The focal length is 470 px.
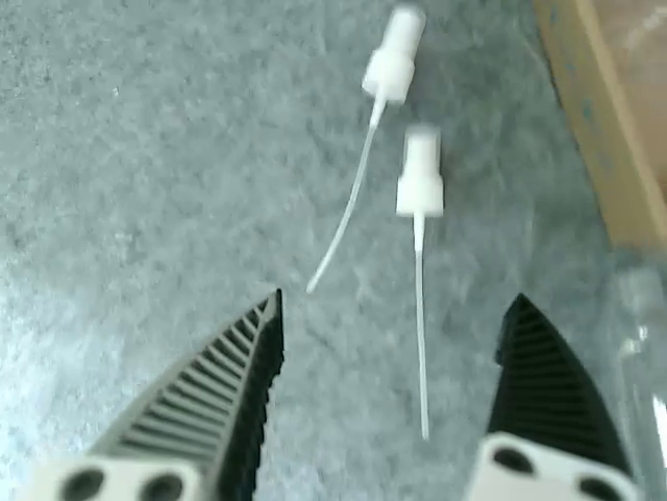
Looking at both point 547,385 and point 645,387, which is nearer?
point 547,385

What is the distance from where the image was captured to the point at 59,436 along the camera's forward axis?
28.3cm

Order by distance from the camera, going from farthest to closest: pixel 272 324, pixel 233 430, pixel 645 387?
pixel 645 387
pixel 272 324
pixel 233 430

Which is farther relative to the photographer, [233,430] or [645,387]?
[645,387]

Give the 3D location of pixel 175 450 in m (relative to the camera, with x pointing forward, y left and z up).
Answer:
(0.079, 0.026, -0.033)

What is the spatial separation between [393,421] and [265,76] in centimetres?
19.3

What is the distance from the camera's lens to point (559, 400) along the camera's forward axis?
88 mm

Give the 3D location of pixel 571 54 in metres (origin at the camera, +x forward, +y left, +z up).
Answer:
(0.198, -0.100, 0.084)

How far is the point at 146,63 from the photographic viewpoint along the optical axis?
0.887ft

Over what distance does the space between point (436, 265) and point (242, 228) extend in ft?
0.340

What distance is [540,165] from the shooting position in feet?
0.734

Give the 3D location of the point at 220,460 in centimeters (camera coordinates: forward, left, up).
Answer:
(7.7, 1.8, -3.4)

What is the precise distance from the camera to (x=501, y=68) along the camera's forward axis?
0.229 meters

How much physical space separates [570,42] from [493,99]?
0.042m

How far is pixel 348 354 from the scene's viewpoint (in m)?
0.243

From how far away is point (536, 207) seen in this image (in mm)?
224

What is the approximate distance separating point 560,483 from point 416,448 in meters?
0.181

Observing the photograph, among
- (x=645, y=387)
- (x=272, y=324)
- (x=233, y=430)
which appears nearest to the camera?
(x=233, y=430)

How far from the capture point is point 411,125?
0.237 metres

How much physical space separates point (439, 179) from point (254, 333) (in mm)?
142

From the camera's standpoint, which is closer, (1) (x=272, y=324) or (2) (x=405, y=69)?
(1) (x=272, y=324)

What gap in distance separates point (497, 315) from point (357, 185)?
9.4cm

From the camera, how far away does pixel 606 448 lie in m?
0.077
